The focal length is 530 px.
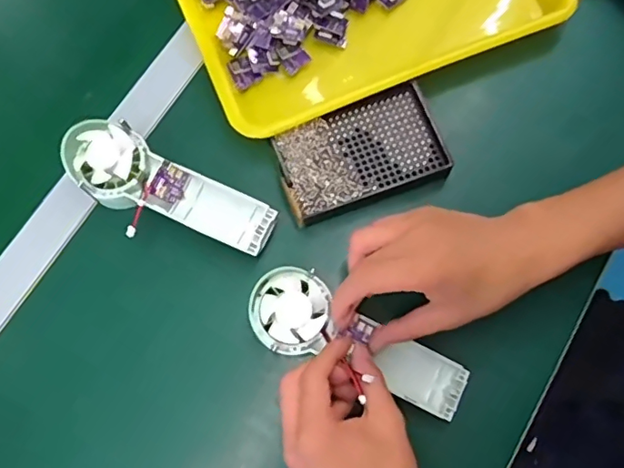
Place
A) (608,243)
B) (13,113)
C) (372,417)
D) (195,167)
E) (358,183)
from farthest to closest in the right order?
(13,113) → (195,167) → (358,183) → (608,243) → (372,417)

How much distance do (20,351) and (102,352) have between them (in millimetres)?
67

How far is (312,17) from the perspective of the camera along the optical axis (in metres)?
0.484

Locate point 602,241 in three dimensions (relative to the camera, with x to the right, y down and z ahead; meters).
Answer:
(0.213, 0.006, 0.389)

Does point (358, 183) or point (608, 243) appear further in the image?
point (358, 183)

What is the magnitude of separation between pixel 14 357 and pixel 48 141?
2.049 feet

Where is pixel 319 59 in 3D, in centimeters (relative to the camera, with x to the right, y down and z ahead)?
(0.7, -16.2, 49.4)

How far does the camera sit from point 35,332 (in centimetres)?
46.9

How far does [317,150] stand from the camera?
0.456 m

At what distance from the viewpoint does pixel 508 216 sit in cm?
38.9

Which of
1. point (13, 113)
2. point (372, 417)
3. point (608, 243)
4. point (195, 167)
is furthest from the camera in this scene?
point (13, 113)

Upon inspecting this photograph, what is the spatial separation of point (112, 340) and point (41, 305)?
6.9 centimetres

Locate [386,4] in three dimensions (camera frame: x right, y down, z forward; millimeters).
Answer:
(70, -215, 498)

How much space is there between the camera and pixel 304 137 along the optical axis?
0.458 metres

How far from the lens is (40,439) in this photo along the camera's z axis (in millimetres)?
446

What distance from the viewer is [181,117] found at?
1.666ft

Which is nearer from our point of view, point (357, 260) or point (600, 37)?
point (357, 260)

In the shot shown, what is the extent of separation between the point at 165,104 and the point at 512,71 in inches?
12.94

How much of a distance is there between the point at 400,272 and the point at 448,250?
0.035 m

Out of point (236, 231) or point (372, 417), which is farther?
point (236, 231)

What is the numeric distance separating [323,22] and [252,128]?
5.00 inches

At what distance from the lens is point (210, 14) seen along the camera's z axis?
49.6cm

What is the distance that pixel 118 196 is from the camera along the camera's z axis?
1.418 feet
